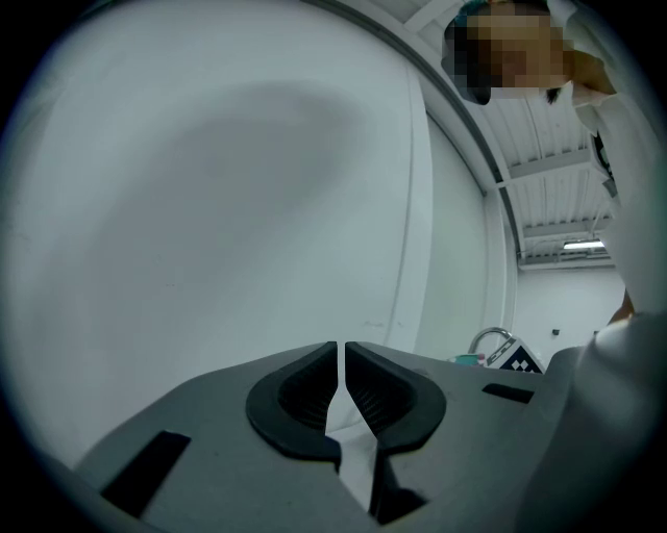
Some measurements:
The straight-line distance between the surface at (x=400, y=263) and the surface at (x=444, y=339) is 663 mm.
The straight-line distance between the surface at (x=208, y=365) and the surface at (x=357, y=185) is 326 mm.
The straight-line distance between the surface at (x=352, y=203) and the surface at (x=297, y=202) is 88 mm.
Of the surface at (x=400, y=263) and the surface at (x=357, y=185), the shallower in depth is the surface at (x=357, y=185).
